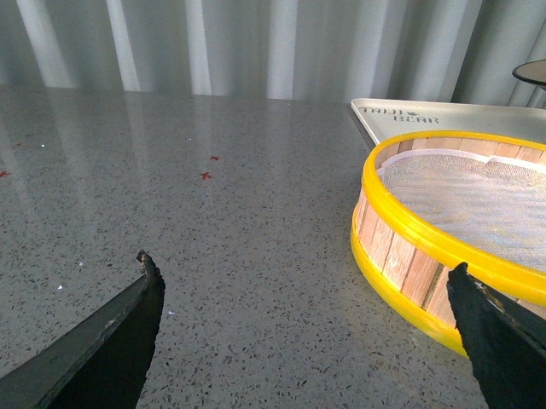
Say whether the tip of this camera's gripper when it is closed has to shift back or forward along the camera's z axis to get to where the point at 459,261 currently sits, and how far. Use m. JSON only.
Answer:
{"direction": "forward", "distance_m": 0.078}

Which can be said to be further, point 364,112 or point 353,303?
point 364,112

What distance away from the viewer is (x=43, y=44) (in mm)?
625

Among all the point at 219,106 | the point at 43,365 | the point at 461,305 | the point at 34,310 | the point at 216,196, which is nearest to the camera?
the point at 43,365

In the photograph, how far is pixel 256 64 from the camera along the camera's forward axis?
65.8 centimetres

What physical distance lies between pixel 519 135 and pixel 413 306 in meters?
0.51

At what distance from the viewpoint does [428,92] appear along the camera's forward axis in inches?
26.27

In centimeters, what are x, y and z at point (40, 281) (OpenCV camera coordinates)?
(-16.1, 5.0, 23.4)

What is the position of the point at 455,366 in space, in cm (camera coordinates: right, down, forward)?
(10.4, 9.0, 19.2)

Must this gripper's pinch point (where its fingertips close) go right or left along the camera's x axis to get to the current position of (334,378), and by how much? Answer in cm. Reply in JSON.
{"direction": "right", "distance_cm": 2.5}

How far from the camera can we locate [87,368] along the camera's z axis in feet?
0.21

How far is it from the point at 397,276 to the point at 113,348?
0.614 ft

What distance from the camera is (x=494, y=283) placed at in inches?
6.71

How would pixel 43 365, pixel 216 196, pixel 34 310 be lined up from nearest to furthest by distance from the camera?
1. pixel 43 365
2. pixel 34 310
3. pixel 216 196

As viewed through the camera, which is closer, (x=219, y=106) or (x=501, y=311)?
(x=501, y=311)

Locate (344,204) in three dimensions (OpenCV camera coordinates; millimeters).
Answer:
(71, -5, 339)

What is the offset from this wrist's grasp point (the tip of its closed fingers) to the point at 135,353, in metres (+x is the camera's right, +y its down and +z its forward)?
(-0.042, 0.013, -0.020)

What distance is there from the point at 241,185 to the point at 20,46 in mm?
605

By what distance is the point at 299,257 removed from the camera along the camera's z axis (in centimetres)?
26.7

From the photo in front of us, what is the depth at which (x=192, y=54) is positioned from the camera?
633mm

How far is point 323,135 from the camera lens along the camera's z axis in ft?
1.67

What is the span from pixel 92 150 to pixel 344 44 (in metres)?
0.48

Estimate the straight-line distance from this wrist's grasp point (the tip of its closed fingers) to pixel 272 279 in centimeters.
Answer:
14.6

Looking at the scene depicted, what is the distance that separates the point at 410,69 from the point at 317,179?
435 mm

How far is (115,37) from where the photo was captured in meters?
0.61

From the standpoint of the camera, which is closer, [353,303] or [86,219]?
[353,303]

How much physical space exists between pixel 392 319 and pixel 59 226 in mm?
276
